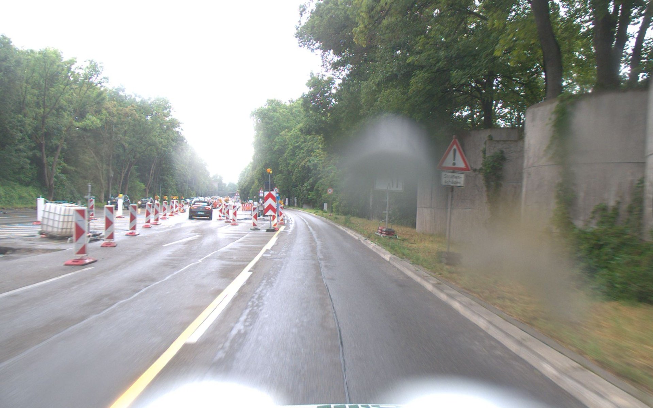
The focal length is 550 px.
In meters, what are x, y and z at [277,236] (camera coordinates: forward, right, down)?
(24.88, -2.48, 1.54)

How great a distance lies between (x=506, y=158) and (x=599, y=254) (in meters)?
11.9

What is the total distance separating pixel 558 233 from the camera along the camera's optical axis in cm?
1233

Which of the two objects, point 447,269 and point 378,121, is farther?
point 378,121

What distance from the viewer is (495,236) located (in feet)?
67.2

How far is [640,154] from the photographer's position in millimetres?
11488

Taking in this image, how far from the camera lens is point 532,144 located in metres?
13.9

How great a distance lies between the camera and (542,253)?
13170 millimetres

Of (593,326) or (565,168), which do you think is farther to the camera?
(565,168)

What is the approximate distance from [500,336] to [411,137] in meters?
16.4

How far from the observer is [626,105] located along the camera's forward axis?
11.7 metres

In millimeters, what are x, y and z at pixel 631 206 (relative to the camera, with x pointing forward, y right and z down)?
(11429, 6240, 109)

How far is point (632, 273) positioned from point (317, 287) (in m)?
5.09

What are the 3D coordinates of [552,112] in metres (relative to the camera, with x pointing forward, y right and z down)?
(12.82, 5.16, -1.97)

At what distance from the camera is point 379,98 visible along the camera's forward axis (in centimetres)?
2663

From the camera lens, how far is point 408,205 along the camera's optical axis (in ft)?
107

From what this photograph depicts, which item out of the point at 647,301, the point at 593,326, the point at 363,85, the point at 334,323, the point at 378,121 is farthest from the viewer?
the point at 363,85

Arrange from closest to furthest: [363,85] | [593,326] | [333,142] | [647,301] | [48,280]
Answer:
[593,326] → [647,301] → [48,280] → [363,85] → [333,142]

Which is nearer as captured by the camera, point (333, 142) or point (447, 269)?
point (447, 269)

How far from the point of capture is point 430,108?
22.0 metres

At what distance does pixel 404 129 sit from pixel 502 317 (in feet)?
50.8

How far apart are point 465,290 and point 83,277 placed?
7.16 m

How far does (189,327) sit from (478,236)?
16.6 metres
